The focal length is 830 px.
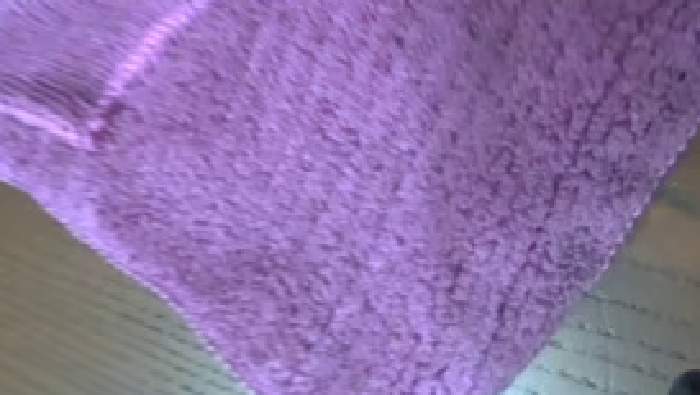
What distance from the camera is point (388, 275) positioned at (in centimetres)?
17.1

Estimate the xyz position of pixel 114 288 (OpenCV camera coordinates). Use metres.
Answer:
(-0.058, 0.022, 0.204)

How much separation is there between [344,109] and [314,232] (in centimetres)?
2.7

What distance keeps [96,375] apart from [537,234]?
0.393 feet

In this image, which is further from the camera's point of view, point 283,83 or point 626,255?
point 283,83

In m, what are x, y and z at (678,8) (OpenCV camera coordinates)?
(0.055, -0.032, 0.140)

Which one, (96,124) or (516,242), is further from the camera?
(96,124)

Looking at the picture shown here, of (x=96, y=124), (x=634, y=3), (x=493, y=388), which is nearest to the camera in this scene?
(x=634, y=3)

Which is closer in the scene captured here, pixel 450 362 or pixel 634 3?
pixel 634 3

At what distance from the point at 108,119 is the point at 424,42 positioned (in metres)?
0.078

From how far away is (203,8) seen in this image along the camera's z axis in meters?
0.176

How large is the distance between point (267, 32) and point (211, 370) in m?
0.081

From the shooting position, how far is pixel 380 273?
6.76 inches

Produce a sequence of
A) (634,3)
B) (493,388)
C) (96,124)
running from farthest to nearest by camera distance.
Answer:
(96,124)
(493,388)
(634,3)

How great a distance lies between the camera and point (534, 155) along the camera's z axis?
15.5 cm

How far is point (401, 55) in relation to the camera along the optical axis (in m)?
0.162

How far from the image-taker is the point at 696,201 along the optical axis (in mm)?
147

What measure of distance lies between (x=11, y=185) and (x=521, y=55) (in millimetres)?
135

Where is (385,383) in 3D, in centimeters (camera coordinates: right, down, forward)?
(0.7, 3.8, 17.5)

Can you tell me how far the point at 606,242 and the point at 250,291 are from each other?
0.076 m

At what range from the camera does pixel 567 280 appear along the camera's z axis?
6.24 inches

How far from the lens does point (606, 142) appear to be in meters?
0.150

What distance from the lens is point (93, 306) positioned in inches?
8.19
